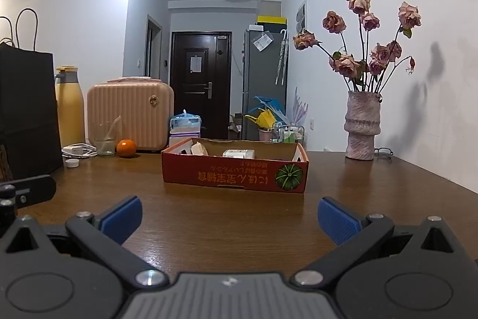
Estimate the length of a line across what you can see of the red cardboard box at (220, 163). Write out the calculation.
Actual span ≈ 32.4 cm
Edges: (162, 161), (307, 168)
Span in the image = √((307 − 162)² + (168 − 161)²) = 145 px
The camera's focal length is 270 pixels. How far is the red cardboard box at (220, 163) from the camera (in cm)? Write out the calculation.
Distance from the camera = focal length × actual span / span in the image = 270 × 32.4 / 145 = 60.3 cm
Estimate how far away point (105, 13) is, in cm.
281.6
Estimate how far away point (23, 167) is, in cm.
47.7
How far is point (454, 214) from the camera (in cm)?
40.1
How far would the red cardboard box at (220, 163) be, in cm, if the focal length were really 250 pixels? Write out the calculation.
Distance from the camera = focal length × actual span / span in the image = 250 × 32.4 / 145 = 55.9 cm
